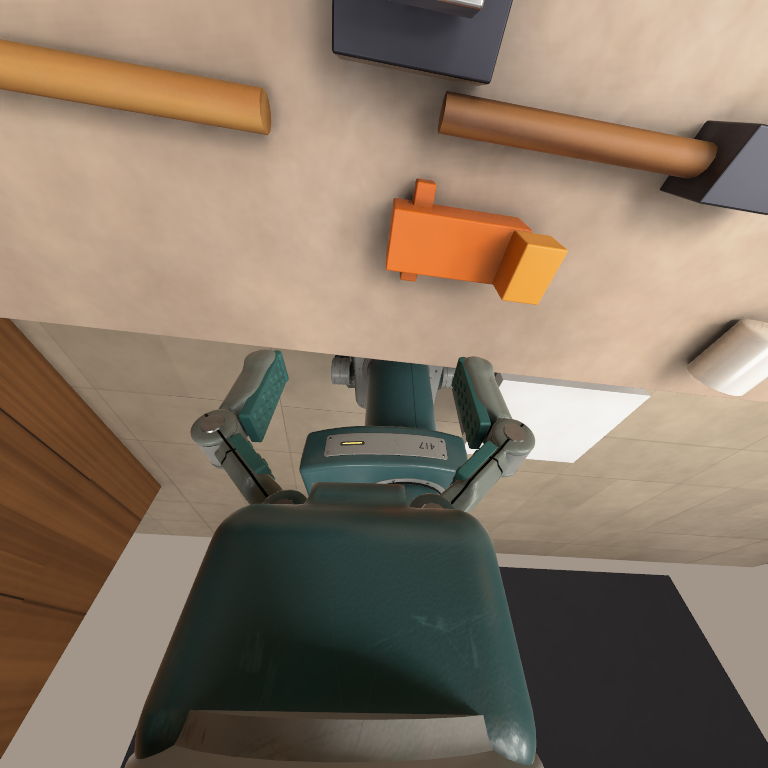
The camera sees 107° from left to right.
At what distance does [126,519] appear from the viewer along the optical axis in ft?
6.711

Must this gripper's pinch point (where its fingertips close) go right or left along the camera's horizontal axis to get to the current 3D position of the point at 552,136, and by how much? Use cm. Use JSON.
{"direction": "right", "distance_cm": 14.7}

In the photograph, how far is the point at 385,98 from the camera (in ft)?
0.824

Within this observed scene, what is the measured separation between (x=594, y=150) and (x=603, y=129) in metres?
0.014

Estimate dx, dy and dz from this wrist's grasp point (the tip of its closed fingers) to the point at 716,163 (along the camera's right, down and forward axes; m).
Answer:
(0.292, -0.182, 0.126)

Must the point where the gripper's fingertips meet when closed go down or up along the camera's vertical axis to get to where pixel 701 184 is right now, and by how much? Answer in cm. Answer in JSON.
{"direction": "up", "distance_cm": 17.1}

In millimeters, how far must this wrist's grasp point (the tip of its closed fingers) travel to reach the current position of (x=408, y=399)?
517

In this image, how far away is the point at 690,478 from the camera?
2.187 meters

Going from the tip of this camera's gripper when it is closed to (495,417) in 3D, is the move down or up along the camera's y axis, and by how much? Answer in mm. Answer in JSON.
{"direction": "down", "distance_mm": 18}

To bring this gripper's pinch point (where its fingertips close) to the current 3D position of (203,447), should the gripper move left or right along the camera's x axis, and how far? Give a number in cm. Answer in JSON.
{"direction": "left", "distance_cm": 4.7}

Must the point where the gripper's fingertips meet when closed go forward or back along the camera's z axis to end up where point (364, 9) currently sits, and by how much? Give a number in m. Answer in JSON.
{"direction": "forward", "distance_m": 0.073}

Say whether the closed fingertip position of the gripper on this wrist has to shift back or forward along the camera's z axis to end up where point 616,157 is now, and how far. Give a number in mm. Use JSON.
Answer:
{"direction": "forward", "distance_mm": 130}

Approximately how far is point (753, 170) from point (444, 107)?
265mm

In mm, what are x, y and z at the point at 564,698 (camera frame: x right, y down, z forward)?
(2010, 3503, 3183)

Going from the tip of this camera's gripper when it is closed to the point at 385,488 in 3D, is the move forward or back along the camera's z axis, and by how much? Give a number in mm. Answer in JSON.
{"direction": "back", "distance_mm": 55}

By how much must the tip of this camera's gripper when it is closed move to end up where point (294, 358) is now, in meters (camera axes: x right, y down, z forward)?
(-0.432, -0.117, 1.277)

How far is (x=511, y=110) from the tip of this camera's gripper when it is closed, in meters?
0.264

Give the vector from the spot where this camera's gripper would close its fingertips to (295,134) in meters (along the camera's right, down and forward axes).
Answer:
(-0.078, -0.227, 0.149)

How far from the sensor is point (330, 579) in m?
0.049
